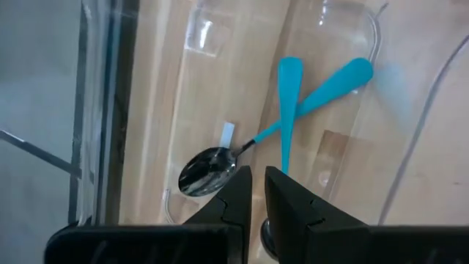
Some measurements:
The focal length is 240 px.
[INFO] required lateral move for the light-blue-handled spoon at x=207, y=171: left
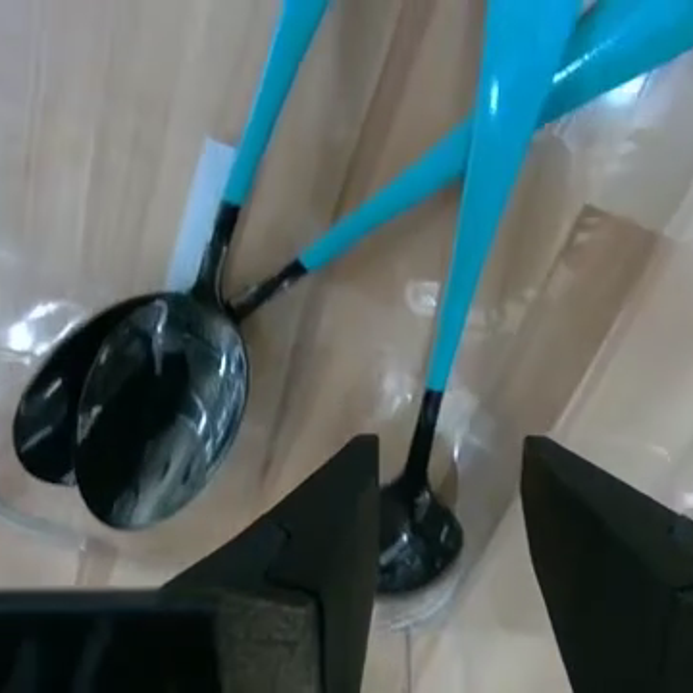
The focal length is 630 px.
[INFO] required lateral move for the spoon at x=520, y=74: right
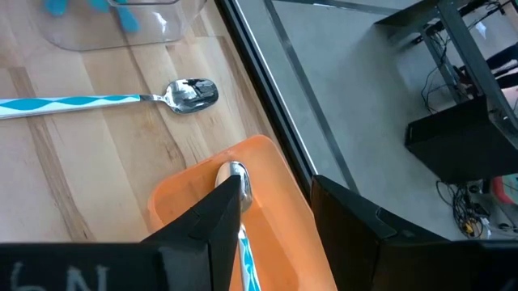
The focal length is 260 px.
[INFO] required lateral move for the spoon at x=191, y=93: left
